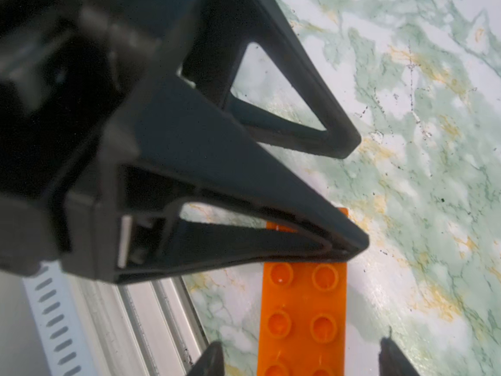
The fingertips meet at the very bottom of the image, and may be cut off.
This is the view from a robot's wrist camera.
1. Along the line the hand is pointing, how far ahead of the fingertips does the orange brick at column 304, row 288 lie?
About 1.8 centimeters.
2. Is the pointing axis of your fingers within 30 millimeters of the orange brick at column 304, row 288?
yes
